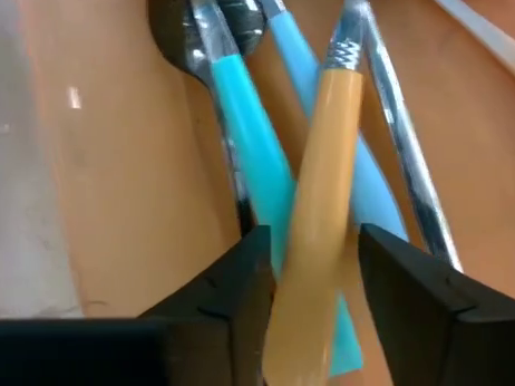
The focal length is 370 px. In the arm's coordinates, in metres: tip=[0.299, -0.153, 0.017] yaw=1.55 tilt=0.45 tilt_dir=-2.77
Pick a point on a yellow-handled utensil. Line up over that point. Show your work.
Yellow-handled utensil: pixel (322, 152)
Spot straight below the gripper: (322, 244)
Gap right in the picture ≈ 0.000 m
Gap up in the picture ≈ 0.027 m
Picture right, in the arm's axes = (cos(yaw), sin(yaw)) = (cos(1.55), sin(1.55)) = (0.021, 1.000)
Picture up, in the arm's axes = (-sin(yaw), cos(yaw)) = (-1.000, 0.021)
Move = gap right × picture right + gap up × picture up = 0.000 × (0.021, 1.000) + 0.027 × (-1.000, 0.021) = (-0.027, 0.001) m
Target = tip + move = (0.299, -0.153) + (-0.027, 0.001) = (0.272, -0.152) m
Length of the move = √((-0.027)² + 0.001²) = 0.027 m
Already lined up (within 0.02 m)? 0.027 ≥ 0.02, so no
